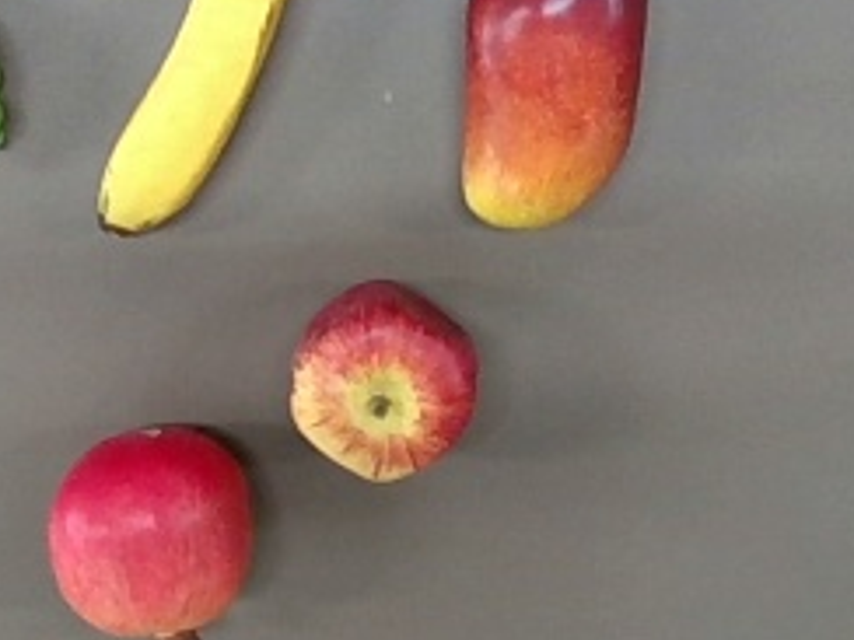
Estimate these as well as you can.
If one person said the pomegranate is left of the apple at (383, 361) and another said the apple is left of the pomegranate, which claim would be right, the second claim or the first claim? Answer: The first claim.
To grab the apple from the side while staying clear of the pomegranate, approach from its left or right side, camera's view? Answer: Right.
